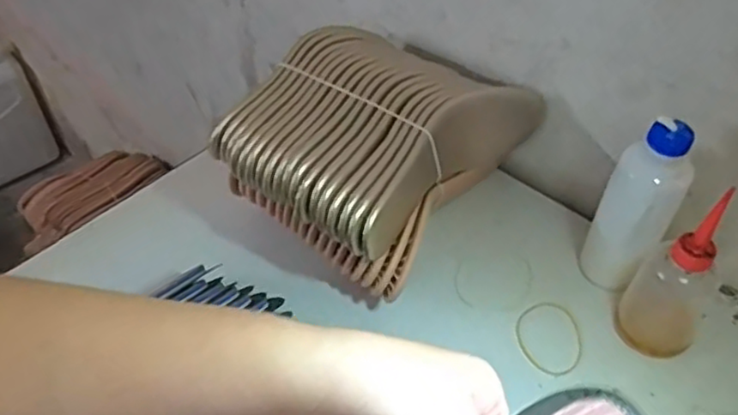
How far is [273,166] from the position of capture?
552 mm

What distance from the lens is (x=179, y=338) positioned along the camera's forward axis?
0.908 ft

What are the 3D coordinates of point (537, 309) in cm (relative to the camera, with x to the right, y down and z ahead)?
(15.2, 9.2, 60.7)

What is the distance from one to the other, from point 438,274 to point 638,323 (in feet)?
0.579

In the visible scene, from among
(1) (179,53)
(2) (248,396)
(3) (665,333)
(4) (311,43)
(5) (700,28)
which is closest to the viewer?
(2) (248,396)

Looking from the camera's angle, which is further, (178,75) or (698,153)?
(178,75)

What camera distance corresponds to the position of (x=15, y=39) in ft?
5.272

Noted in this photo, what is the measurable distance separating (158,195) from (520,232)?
37.1cm

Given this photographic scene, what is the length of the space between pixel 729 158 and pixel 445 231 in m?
0.252

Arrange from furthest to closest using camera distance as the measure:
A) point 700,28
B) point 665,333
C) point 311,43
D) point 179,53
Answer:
point 179,53, point 311,43, point 665,333, point 700,28

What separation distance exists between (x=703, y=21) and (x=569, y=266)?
0.244m

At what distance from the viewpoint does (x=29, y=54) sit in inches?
62.59

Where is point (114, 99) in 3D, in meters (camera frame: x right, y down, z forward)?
(-0.582, -0.246, 1.540)

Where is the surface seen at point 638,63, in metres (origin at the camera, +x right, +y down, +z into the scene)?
(0.222, -0.119, 0.555)

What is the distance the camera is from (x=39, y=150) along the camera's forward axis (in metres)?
1.800

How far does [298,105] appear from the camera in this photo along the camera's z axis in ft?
1.930

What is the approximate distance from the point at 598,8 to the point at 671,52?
0.068 metres

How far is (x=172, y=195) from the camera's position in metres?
0.696

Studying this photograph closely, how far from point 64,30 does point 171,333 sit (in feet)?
4.503

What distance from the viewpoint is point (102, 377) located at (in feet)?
0.880

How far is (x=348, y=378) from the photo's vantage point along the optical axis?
0.277 metres

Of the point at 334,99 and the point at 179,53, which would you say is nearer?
the point at 334,99

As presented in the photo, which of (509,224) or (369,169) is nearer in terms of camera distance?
(369,169)
